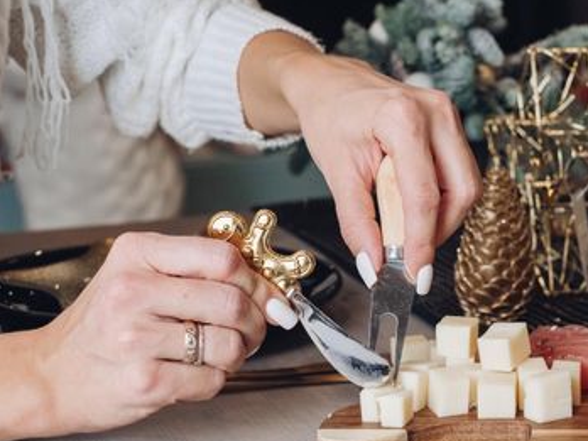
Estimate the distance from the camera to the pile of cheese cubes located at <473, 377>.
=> about 1.014 meters
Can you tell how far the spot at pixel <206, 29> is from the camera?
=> about 1.451 meters
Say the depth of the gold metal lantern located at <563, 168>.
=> about 1.327 meters
